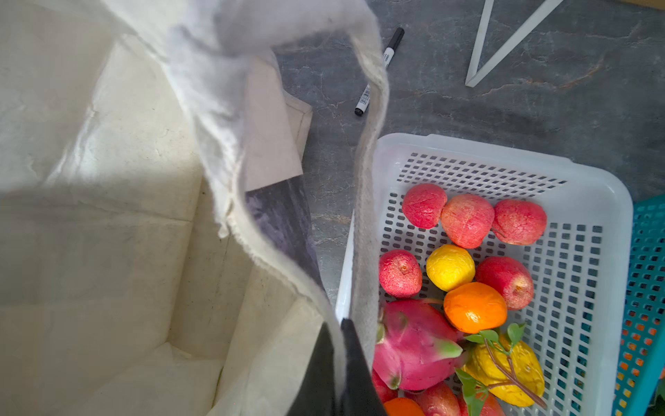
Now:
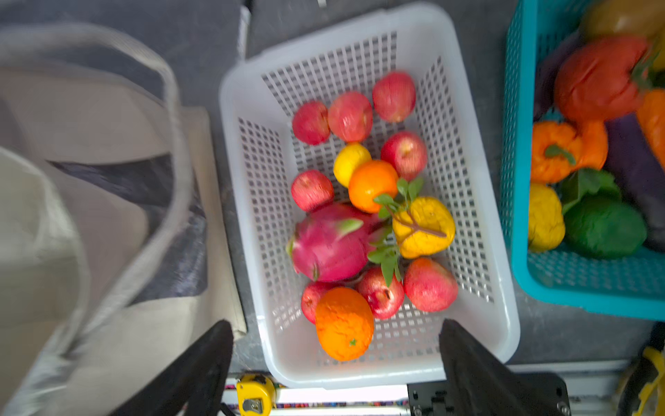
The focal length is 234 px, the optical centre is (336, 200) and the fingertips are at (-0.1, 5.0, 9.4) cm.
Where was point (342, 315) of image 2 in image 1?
out of view
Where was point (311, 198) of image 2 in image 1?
[403, 288]
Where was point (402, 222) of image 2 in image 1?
[497, 364]
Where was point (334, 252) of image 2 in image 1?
[423, 369]
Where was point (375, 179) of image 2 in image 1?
[489, 311]
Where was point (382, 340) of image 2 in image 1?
out of view
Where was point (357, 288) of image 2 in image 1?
[417, 401]
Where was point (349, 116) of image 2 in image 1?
[476, 226]
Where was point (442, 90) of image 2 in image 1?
[586, 255]
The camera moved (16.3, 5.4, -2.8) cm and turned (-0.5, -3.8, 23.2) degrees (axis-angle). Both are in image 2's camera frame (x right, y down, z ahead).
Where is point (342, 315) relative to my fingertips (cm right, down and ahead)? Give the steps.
In image 1: out of view, so can't triangulate
Depth by eye ≈ 23.9 cm
Right of the camera ≈ 0.6 cm
Down from the camera ≈ 11.1 cm
From the fingertips = (right, down, depth) - fingertips = (0.6, 11.1, 23.9) - (-0.1, 5.0, 9.4) = (0.7, 6.1, 14.5) cm
Would closing now pinch that exact spot? no
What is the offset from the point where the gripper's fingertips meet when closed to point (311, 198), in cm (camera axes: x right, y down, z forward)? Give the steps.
In image 1: (403, 288)
Lens distortion: small
Without the rotation = (403, 288) rotated by (0.5, 3.8, -23.2) degrees = (449, 251)
Parallax in x = 449 - 311 = 138 px
Pixels from centre = 449 - 336 = 113 px
Depth = (focal length * move right - pixels from centre * move ahead) / parallax = (234 * 16.3 - 113 * (-2.8)) / 138 = (3814.2 - (-316.4)) / 138 = 4130.6 / 138 = 29.9 cm
Right of the camera = (x - centre x) * depth / focal length = (311 - 336) * 29.9 / 234 = -3.2 cm
Down from the camera = (y - centre y) * depth / focal length = (198 - 200) * 29.9 / 234 = -0.3 cm
From the fingertips = (right, down, depth) - fingertips = (-3.2, -0.3, 29.9) - (-0.1, 5.0, 9.4) = (-3.1, -5.3, 20.5) cm
Would closing now pinch that exact spot? no
